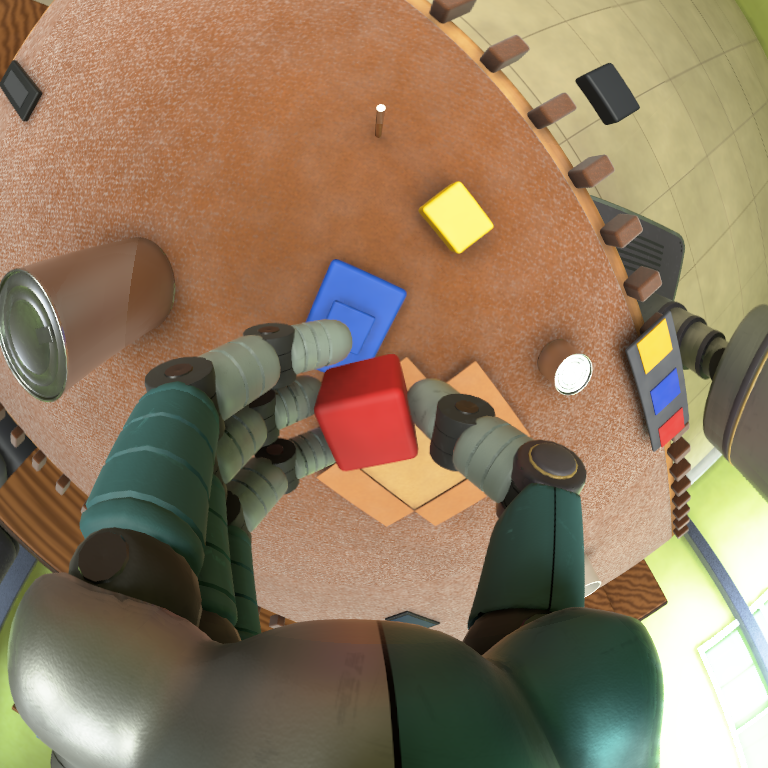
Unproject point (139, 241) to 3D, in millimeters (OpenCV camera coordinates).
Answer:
(-287, -167, 289)

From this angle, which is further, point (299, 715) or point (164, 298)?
point (164, 298)

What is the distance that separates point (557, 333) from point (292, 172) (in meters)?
0.371

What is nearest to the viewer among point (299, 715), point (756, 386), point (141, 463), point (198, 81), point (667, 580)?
point (299, 715)

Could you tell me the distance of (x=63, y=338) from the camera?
6.62 inches

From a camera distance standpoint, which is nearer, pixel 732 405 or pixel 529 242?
pixel 529 242

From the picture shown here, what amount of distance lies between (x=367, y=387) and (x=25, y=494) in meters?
1.352

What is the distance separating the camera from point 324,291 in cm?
34.3

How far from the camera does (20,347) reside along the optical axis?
169 millimetres

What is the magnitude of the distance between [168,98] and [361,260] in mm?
325

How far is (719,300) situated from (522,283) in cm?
189.8

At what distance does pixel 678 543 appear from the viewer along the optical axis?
1.524m

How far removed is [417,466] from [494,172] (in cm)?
39.7

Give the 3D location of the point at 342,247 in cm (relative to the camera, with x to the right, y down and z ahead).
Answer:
(-4.4, -14.6, 33.3)

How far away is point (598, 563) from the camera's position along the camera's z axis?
2.331 feet

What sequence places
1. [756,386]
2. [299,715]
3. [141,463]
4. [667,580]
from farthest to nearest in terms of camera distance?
1. [667,580]
2. [756,386]
3. [141,463]
4. [299,715]

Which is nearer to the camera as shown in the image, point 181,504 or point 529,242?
point 181,504

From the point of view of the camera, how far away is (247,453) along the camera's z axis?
0.147 meters

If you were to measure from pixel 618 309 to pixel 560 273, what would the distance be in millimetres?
116

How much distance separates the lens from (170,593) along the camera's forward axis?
0.141 feet

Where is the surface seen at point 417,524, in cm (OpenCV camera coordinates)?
(5.9, 24.7, 54.5)

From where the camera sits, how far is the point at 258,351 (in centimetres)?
13.5

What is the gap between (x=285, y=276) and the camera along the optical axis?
344 millimetres
